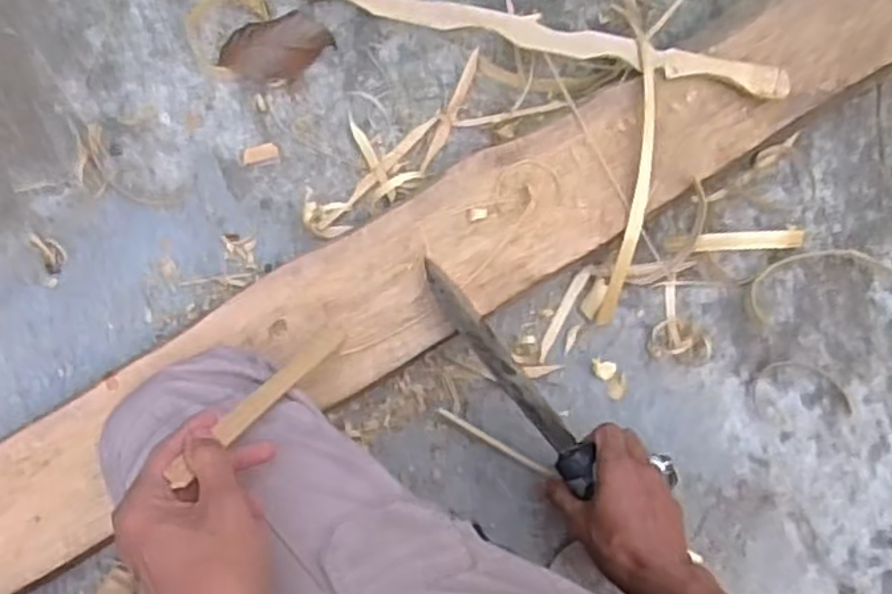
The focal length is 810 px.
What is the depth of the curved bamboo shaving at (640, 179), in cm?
66.5
